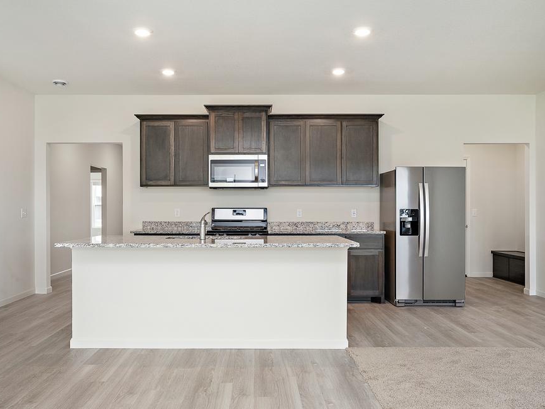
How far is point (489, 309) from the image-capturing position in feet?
15.2

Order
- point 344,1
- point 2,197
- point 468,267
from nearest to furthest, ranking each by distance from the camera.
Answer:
point 344,1 < point 2,197 < point 468,267

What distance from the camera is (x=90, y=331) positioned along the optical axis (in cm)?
332

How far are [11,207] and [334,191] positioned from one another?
158 inches

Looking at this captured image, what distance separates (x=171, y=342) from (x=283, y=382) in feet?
3.55

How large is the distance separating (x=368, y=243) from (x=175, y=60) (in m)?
2.99

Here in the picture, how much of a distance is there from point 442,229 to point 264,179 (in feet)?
7.16

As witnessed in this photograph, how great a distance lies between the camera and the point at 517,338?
3.59 meters

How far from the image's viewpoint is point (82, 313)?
3.32 metres

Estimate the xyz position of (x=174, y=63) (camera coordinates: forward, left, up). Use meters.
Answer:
(4.25, 1.02, 1.46)

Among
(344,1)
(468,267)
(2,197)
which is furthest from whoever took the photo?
(468,267)

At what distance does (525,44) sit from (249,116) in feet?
9.58

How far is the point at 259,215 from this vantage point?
5.40m

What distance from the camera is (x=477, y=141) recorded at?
18.0 ft

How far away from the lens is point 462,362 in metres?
3.00

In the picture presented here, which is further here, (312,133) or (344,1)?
(312,133)

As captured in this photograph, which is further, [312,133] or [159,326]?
[312,133]

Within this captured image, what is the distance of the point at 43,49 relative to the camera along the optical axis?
3839 millimetres

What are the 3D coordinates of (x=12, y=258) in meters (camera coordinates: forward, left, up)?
(4.93, 3.12, -0.65)

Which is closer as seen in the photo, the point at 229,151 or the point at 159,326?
the point at 159,326

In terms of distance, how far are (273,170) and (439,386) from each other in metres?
3.20

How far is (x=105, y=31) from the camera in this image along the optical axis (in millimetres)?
3432

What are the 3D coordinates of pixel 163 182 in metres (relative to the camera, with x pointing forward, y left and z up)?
(5.18, 1.38, 0.28)
